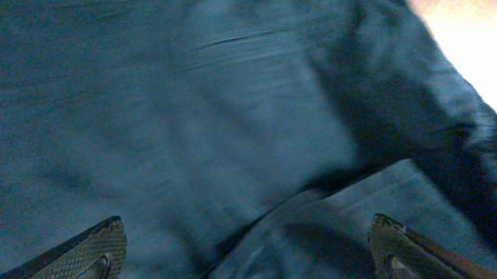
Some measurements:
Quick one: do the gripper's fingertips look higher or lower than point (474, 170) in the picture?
Lower.
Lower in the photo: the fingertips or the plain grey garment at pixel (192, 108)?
The fingertips.
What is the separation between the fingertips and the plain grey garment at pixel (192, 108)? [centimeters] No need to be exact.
Approximately 15 centimeters.
